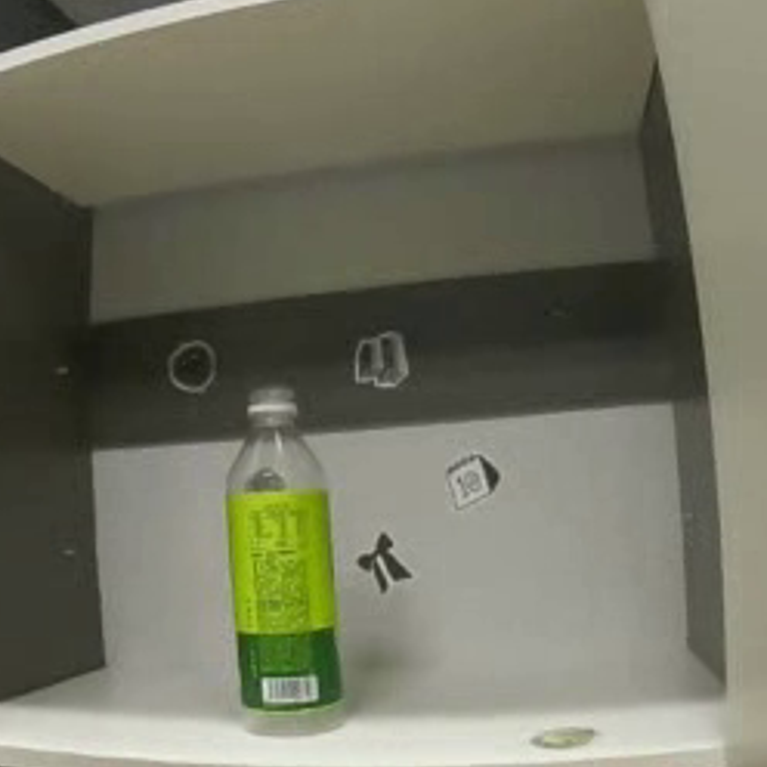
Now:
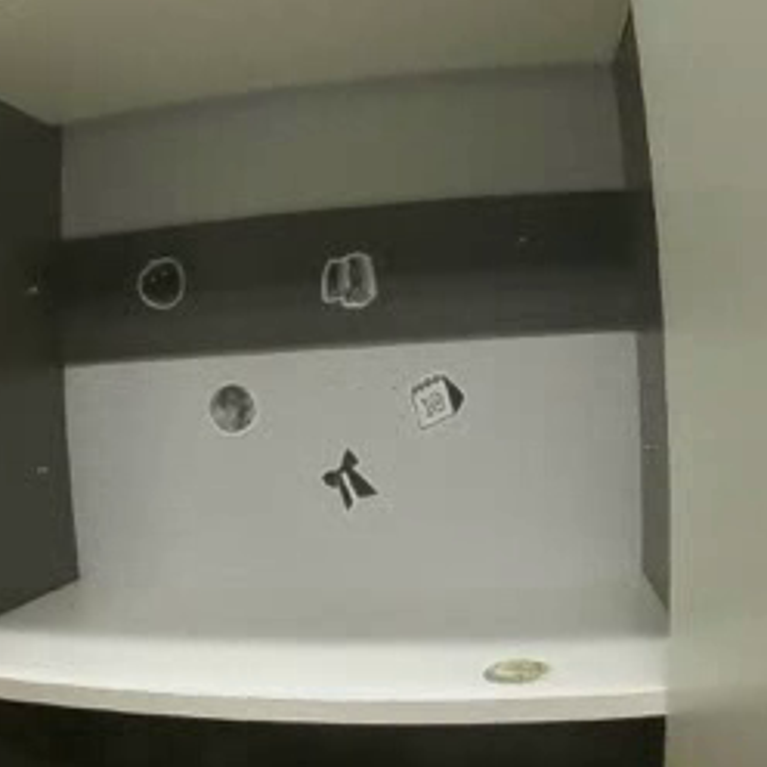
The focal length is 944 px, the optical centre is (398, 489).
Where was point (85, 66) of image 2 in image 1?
[116, 141]
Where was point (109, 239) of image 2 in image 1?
[139, 322]
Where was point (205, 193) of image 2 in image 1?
[236, 273]
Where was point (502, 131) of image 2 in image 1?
[531, 207]
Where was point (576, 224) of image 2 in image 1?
[609, 297]
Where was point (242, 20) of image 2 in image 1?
[271, 87]
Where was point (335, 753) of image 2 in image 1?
out of view
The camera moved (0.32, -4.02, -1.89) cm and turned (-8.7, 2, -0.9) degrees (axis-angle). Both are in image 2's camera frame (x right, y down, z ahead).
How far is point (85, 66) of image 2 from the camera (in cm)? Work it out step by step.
Match in image 1: (116, 141)
Lens distortion: too large to triangulate
Depth by eye ≈ 58.8 cm
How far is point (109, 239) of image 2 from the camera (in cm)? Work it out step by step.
Match in image 1: (139, 322)
Lens distortion: too large to triangulate
Depth by eye ≈ 76.1 cm
